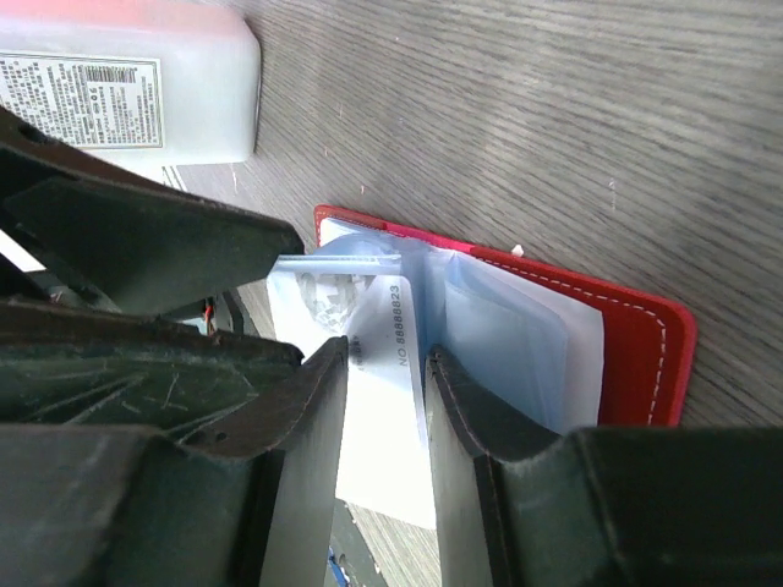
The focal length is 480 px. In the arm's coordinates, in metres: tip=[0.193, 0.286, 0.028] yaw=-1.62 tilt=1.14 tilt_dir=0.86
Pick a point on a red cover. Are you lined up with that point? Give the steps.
Red cover: pixel (649, 329)
Where the gripper would land, going straight down: (384, 350)
Gap right in the image ≈ 0.073 m
Gap up in the image ≈ 0.028 m
Image right, in the arm's axes = (cos(yaw), sin(yaw)) = (cos(-1.62), sin(-1.62)) = (-0.049, -0.999)
Image up, in the arm's axes = (-sin(yaw), cos(yaw)) = (0.999, -0.049)
Move = gap right × image right + gap up × image up = 0.073 × (-0.049, -0.999) + 0.028 × (0.999, -0.049) = (0.024, -0.074) m
New position = tip + move = (0.193, 0.286) + (0.024, -0.074) = (0.217, 0.212) m
Length of the move = √(0.024² + (-0.074)²) = 0.078 m
Lined up (within 0.02 m)? 0.078 ≥ 0.02, so no
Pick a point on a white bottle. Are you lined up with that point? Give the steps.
White bottle: pixel (140, 82)
Where the gripper would land, going straight down: (384, 350)
Gap right in the image ≈ -0.152 m
Gap up in the image ≈ 0.092 m
Image right, in the arm's axes = (cos(yaw), sin(yaw)) = (cos(-1.62), sin(-1.62)) = (-0.049, -0.999)
Image up, in the arm's axes = (-sin(yaw), cos(yaw)) = (0.999, -0.049)
Move = gap right × image right + gap up × image up = -0.152 × (-0.049, -0.999) + 0.092 × (0.999, -0.049) = (0.099, 0.147) m
New position = tip + move = (0.193, 0.286) + (0.099, 0.147) = (0.292, 0.433) m
Length of the move = √(0.099² + 0.147²) = 0.177 m
Lined up (within 0.02 m)? 0.177 ≥ 0.02, so no
